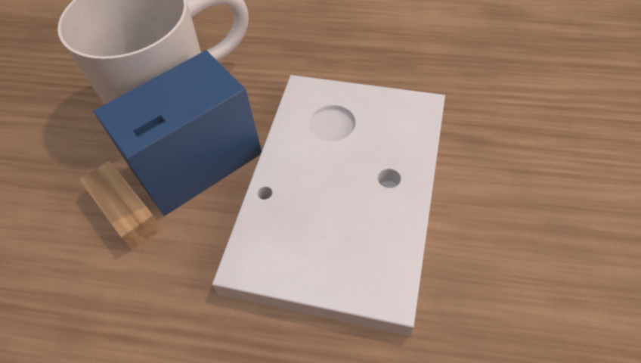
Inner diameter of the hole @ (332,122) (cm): 3 cm
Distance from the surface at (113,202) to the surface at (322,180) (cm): 12 cm
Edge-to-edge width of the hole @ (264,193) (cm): 1 cm
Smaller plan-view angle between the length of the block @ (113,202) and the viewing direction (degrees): 36 deg
